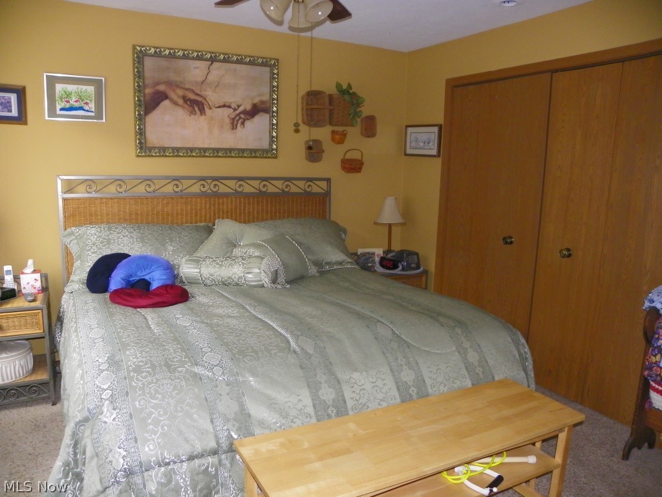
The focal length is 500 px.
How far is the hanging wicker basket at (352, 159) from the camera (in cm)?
410.3
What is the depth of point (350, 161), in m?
4.05
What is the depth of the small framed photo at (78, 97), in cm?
313.9
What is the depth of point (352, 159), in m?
4.05
